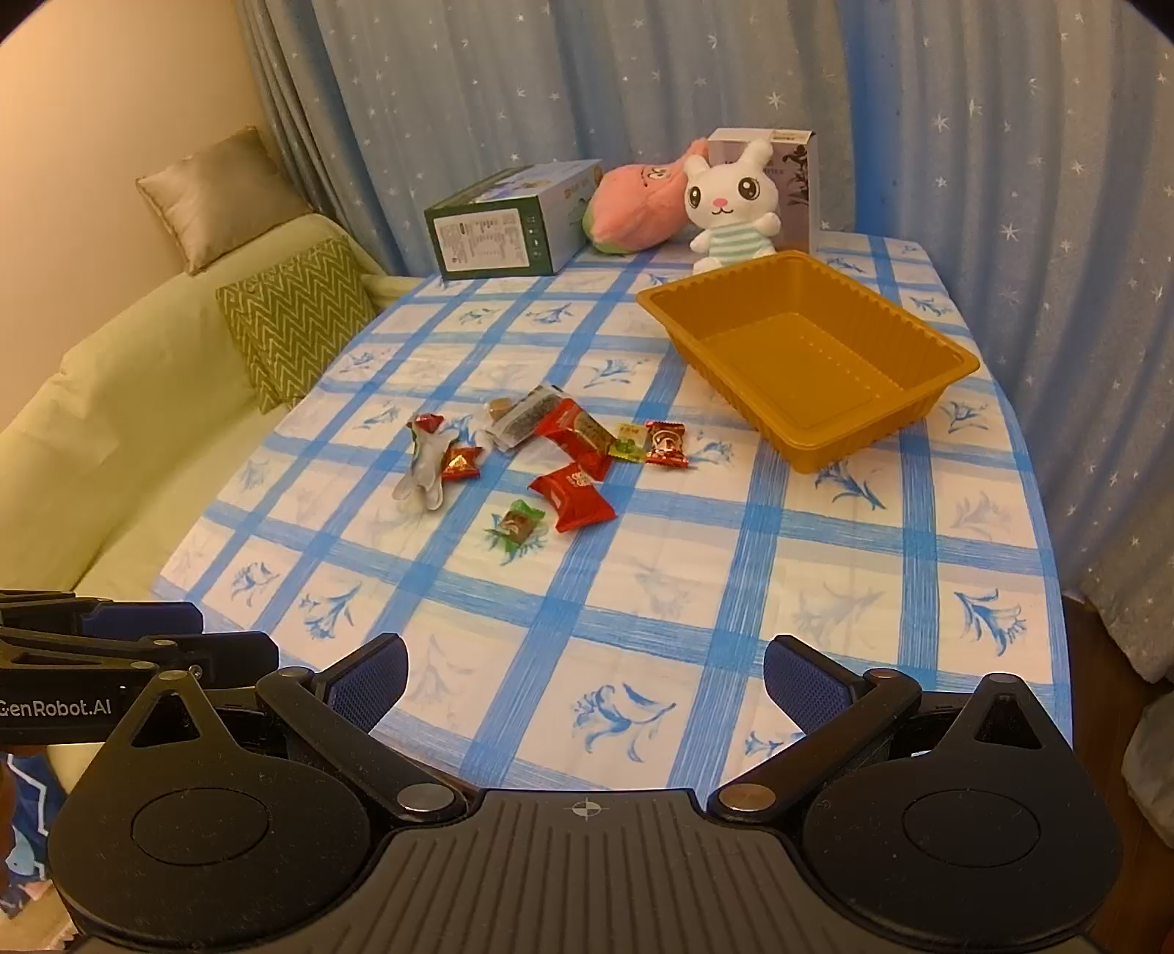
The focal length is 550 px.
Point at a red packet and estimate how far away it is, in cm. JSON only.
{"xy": [569, 488], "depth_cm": 40.7}
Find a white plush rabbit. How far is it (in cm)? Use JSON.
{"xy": [731, 200], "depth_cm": 56.4}
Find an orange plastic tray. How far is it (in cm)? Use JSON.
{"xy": [813, 356], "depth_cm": 50.8}
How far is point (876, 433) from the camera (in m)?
0.384
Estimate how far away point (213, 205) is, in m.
1.108
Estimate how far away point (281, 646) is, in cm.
37.7
